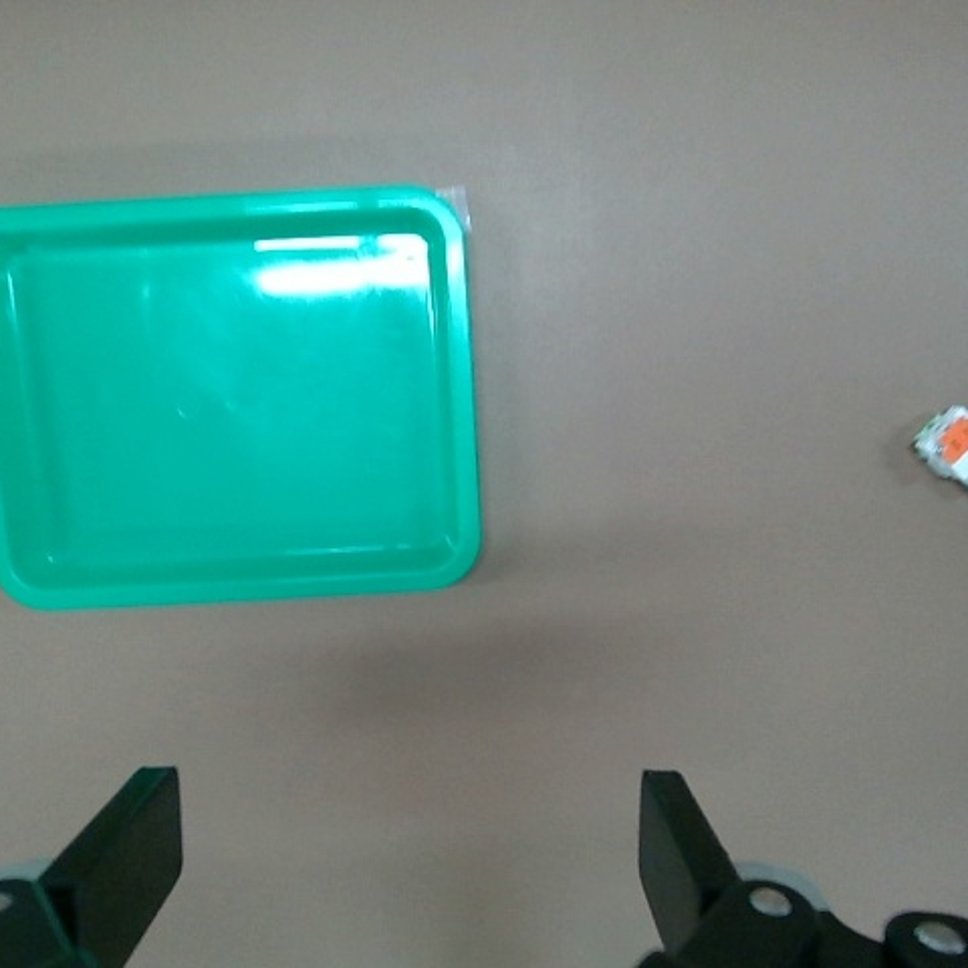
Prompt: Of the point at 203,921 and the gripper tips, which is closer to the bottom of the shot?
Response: the point at 203,921

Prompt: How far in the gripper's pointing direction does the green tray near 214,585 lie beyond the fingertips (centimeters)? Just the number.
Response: 36.3

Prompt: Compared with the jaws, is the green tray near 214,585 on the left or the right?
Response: left

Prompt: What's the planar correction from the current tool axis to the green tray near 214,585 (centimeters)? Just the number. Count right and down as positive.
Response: (-15.8, 3.3)

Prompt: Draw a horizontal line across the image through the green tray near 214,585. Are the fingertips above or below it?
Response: below

